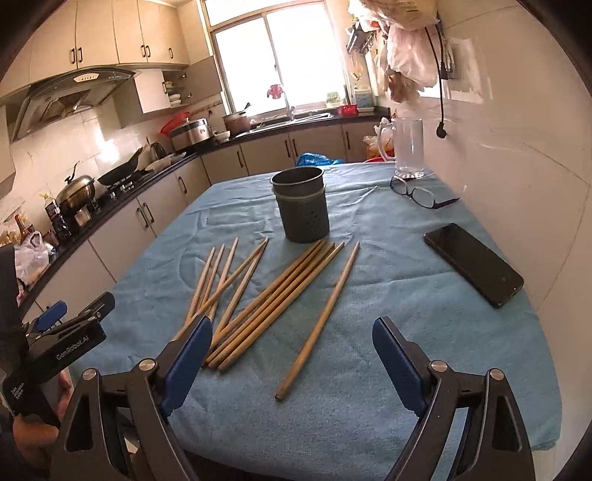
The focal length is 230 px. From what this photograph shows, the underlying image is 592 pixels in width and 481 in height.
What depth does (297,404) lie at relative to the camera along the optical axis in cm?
16.5

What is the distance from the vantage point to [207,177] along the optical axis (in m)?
1.685

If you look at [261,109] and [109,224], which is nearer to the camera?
[109,224]

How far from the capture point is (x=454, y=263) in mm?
243

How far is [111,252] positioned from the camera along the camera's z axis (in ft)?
2.757

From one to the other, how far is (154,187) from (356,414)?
1.417 meters

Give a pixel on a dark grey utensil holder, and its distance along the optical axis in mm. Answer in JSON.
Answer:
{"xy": [302, 209], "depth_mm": 318}

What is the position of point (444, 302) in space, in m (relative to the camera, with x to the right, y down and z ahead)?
(0.171, 0.052, 0.210)

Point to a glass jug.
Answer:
(407,148)

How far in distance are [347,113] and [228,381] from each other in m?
1.654

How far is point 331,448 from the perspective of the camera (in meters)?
0.125

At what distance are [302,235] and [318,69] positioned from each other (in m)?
2.011

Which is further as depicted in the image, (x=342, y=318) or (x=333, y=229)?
(x=333, y=229)

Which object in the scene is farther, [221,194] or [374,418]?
[221,194]

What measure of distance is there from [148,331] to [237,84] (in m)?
2.279

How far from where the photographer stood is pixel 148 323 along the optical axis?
272mm

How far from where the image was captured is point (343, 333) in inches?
8.48

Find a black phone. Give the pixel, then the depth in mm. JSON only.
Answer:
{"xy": [474, 265], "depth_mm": 227}

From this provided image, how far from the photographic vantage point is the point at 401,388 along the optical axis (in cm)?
7.4

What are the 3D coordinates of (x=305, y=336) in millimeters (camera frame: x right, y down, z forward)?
(14, 82, 223)
